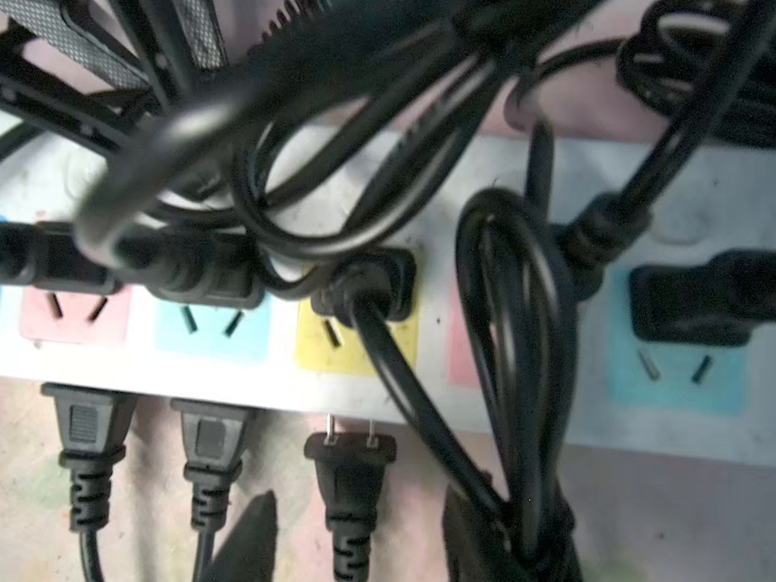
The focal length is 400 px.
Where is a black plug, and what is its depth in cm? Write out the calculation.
Position in the image: (95, 413)
Edge pixels: (70, 529), (90, 388)
Size in pixels = sqrt((90 - 70)**2 + (529 - 388)**2) = 142 px
True size ~ 4.4 cm
Depth = focal length * true size / size in pixels = 400 * 4.4 / 142 = 12.4 cm
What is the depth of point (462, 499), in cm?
8.5
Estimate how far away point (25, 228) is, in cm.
10.4
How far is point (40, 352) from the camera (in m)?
0.122
